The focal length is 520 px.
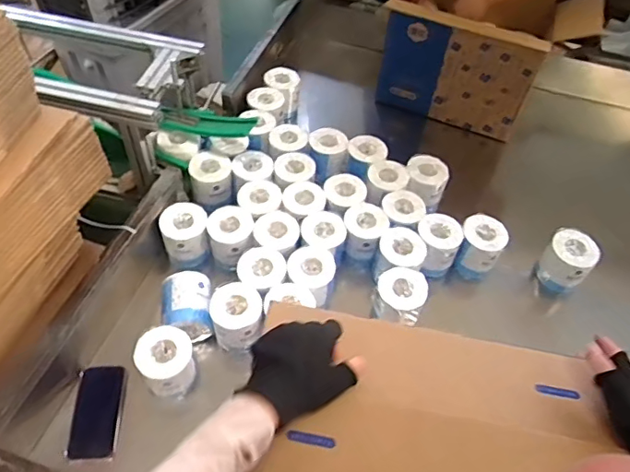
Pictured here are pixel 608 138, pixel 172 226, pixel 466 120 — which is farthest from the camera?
pixel 608 138

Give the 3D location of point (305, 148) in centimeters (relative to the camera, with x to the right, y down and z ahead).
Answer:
(-2.2, -21.1, 125.1)

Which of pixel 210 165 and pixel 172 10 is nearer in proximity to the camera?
pixel 210 165

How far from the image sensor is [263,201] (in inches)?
44.73

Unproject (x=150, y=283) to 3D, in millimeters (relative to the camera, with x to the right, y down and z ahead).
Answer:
(-359, 103, 1148)

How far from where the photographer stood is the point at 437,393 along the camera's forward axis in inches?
22.29

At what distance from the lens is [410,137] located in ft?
5.21

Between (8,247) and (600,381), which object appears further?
(8,247)

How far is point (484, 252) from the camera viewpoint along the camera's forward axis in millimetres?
1096

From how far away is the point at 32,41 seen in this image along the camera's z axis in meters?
1.87

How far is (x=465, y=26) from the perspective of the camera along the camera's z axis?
126.6cm

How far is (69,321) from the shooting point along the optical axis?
2.963ft

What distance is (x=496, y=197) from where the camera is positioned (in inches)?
64.04

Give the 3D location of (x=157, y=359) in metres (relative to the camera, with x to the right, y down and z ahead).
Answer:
(-0.270, 0.212, 0.904)

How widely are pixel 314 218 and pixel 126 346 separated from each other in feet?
1.52

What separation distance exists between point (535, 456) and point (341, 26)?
1478 mm

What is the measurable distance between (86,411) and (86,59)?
1.36 meters

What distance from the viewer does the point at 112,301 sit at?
1.05 metres

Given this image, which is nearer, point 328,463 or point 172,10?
point 328,463

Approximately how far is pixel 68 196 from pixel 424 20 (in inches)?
36.87

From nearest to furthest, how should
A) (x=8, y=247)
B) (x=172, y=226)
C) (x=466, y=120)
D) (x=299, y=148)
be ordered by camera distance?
(x=8, y=247)
(x=172, y=226)
(x=299, y=148)
(x=466, y=120)

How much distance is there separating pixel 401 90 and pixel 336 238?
2.007 feet

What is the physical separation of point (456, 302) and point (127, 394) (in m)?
0.70
